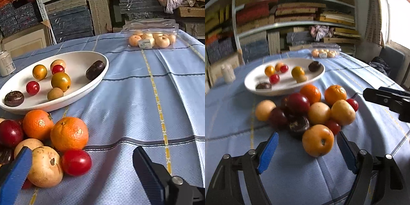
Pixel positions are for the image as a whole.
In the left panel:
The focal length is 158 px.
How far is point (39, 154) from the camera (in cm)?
15.2
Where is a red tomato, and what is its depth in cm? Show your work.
Position in the image: (76, 161)
Edge pixels: (61, 163), (92, 163)
Size in the image = 92 - 61 = 31 px
Actual size ≈ 3.3 cm
Distance = focal length × actual size / size in the image = 158 × 3.3 / 31 = 16.8 cm
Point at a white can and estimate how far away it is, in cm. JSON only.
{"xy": [4, 63], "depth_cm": 50.8}
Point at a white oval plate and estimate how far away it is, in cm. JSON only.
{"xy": [97, 83], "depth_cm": 27.3}
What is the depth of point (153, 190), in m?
0.072
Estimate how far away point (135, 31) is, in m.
0.438
